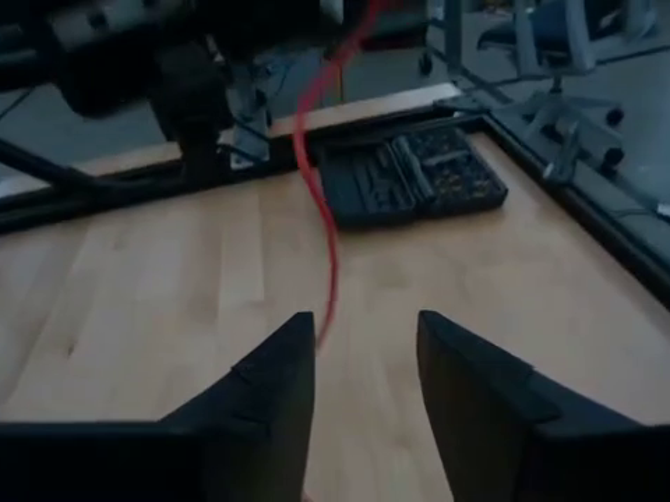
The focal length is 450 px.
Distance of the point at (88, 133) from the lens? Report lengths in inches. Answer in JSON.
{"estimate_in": 116.9}
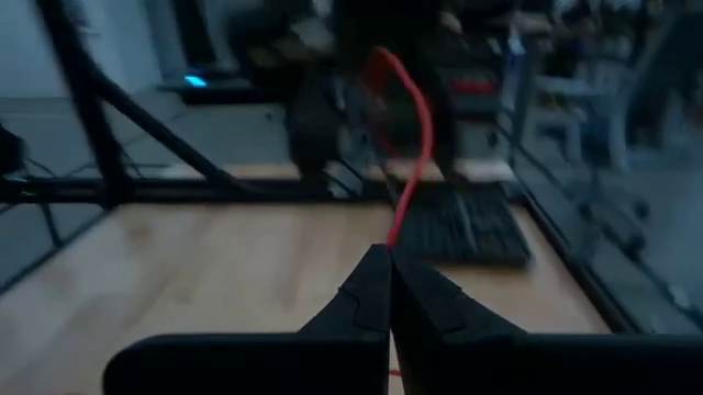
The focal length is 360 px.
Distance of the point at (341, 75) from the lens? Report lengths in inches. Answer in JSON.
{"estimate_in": 9.0}
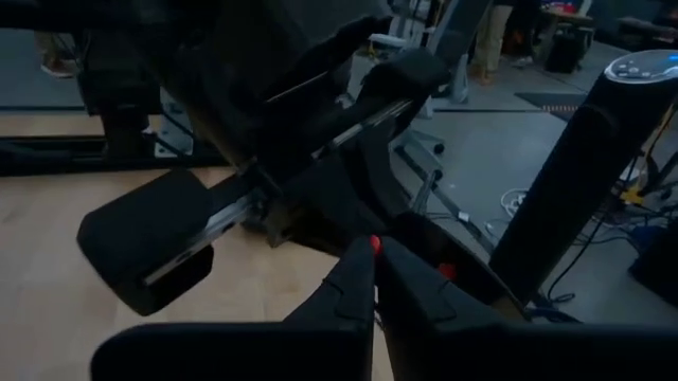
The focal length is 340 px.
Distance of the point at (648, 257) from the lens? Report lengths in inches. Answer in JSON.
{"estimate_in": 61.4}
